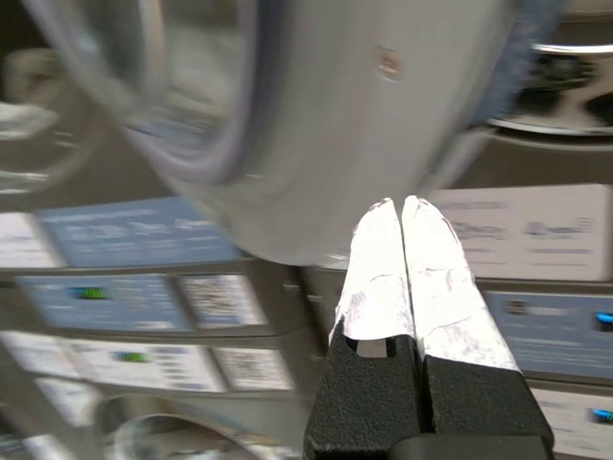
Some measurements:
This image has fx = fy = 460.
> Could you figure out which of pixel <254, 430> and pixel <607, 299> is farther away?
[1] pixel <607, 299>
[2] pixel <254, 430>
2
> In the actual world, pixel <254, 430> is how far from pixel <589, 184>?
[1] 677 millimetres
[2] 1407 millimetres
1
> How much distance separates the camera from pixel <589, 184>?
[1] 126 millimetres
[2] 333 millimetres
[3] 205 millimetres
2
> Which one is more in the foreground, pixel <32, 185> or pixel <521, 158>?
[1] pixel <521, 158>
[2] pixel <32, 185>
1
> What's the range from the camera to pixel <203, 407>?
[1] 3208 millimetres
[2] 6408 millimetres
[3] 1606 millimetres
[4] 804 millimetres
4
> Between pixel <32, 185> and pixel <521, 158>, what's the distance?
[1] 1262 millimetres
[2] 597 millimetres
2
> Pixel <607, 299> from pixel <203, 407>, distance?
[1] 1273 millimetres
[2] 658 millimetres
2
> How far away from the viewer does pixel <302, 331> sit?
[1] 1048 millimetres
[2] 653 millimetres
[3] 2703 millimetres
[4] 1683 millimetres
2
